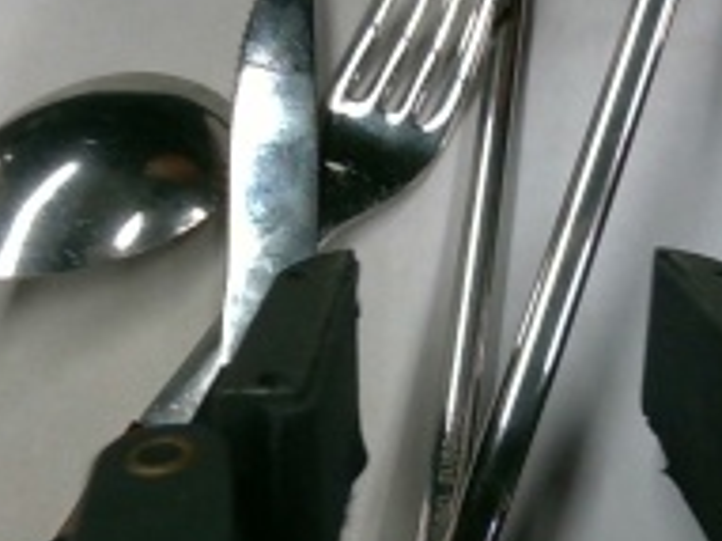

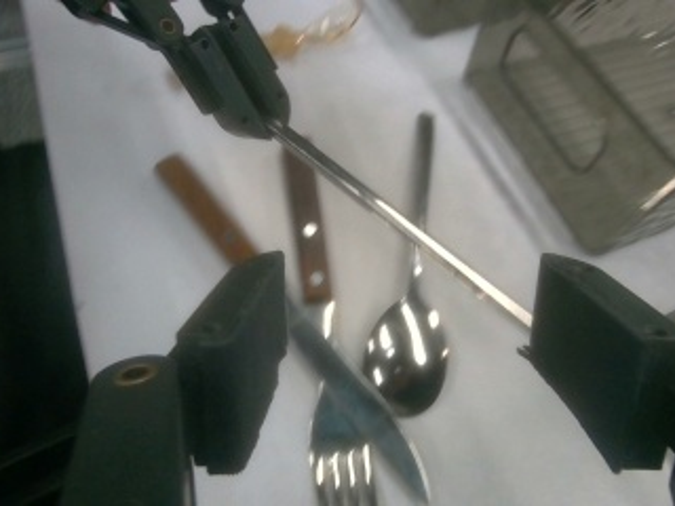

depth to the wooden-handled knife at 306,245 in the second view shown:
225 mm
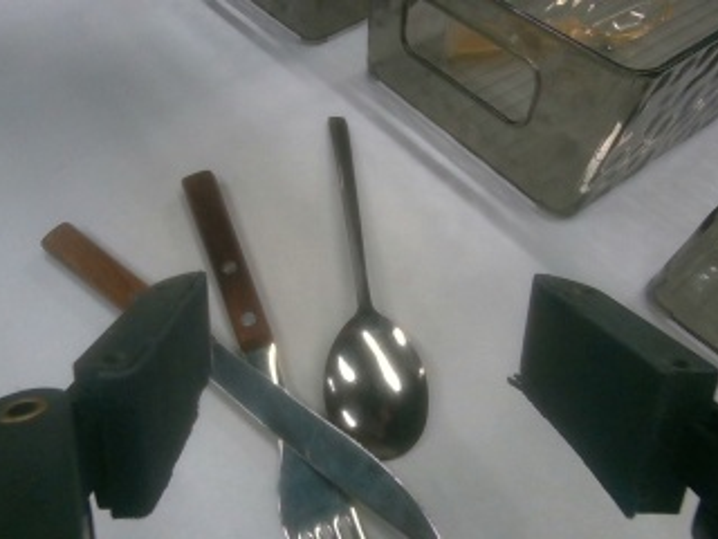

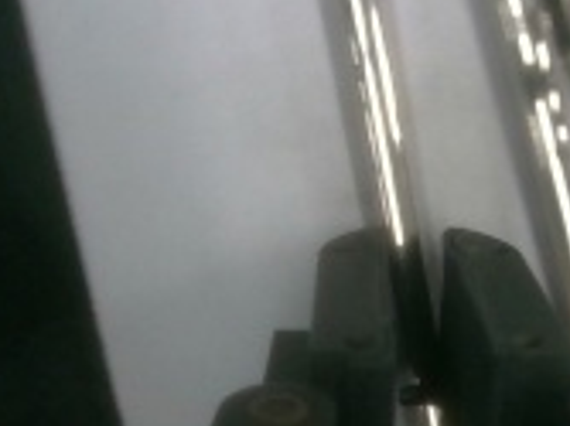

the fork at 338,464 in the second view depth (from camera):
185 mm
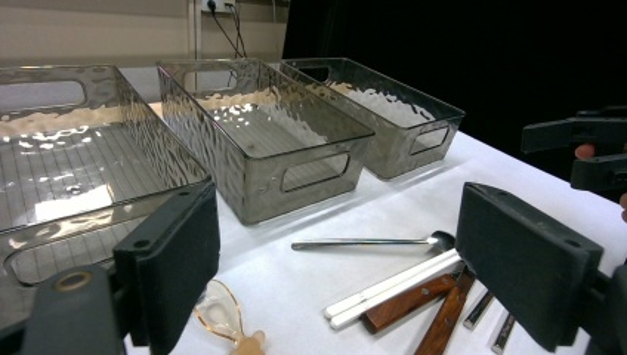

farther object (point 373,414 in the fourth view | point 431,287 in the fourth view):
point 431,287 in the fourth view
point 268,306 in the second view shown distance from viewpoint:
88 mm
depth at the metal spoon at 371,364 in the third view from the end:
177 mm
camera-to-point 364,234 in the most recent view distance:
324 mm
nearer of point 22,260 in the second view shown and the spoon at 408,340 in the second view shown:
the spoon at 408,340 in the second view shown
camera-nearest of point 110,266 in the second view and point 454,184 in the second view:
point 110,266 in the second view
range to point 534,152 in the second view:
254 mm
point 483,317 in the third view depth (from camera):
203 mm
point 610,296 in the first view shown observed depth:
128 mm
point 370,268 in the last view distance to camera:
288 mm
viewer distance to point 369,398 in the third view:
173 mm
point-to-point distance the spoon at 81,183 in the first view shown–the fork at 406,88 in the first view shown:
57 mm
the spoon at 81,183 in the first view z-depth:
137 mm
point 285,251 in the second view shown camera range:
234 mm
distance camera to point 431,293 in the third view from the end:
209 mm
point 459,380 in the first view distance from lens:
127 mm
